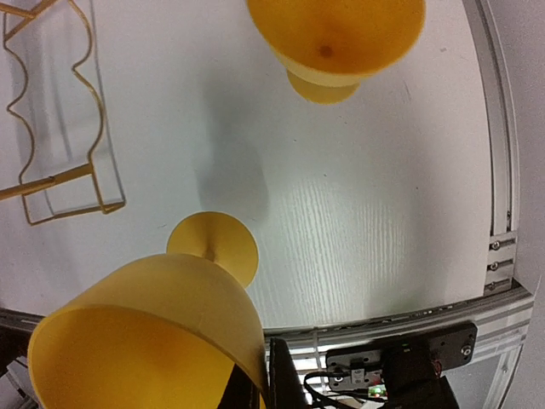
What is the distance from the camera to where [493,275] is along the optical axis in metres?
0.294

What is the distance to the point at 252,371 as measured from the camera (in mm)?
71

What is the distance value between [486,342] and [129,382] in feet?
1.370

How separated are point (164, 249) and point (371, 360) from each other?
292mm

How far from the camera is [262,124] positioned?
0.285 meters

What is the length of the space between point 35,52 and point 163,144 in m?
0.285

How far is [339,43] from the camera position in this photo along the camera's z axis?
0.194m

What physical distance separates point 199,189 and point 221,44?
0.514 ft

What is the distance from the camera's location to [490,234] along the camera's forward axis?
0.932 feet

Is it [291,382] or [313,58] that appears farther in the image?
[313,58]

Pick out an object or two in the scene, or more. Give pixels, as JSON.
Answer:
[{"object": "held glass", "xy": [336, 38]}]

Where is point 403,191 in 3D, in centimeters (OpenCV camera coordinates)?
(14.0, -1.4, 27.9)

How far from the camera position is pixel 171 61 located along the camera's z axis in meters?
0.281

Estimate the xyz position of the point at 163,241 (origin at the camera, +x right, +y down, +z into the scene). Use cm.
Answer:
(-12.4, 4.4, 33.5)

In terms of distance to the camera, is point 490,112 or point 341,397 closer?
point 490,112

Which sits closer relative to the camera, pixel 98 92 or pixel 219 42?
pixel 219 42

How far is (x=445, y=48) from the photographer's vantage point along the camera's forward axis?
23.4 centimetres

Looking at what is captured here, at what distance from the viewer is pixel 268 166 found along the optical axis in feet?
0.965
